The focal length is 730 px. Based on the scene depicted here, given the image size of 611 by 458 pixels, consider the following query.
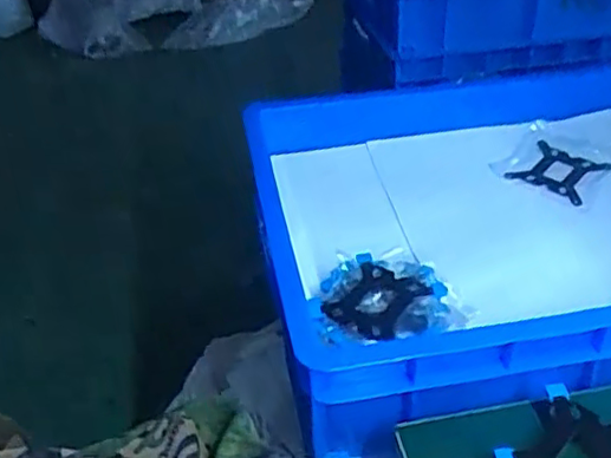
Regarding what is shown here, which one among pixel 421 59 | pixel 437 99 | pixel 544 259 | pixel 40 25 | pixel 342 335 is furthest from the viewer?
pixel 40 25

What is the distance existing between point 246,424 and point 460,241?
1.306 ft

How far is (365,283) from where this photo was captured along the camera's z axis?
629 mm

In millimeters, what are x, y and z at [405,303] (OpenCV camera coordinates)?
(83, 62, 604)

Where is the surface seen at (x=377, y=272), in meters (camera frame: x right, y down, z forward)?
(0.063, 0.037, 0.636)

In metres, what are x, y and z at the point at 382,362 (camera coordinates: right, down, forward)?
(0.055, 0.096, 0.522)

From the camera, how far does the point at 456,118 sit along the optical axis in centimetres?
86.7

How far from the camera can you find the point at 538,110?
0.896m

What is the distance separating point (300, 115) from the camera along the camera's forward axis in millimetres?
798

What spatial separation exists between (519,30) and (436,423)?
35.51 inches

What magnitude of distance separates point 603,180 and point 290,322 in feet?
1.506

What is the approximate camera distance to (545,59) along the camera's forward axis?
1.229 m

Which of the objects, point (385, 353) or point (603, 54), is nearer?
point (385, 353)

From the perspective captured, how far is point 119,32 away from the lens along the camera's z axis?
8.835 ft

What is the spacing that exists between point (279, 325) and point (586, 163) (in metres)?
0.424

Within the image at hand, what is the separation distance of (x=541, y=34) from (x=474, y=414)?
85.1 cm

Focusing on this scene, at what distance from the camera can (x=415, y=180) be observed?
0.824 meters

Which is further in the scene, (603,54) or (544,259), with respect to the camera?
(603,54)

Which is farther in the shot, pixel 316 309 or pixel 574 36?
pixel 574 36

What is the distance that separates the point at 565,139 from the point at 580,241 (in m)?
0.189

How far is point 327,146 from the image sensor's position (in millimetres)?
838

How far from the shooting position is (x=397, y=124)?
0.848 metres

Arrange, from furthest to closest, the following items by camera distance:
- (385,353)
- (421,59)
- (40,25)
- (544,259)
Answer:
(40,25) > (421,59) > (544,259) > (385,353)
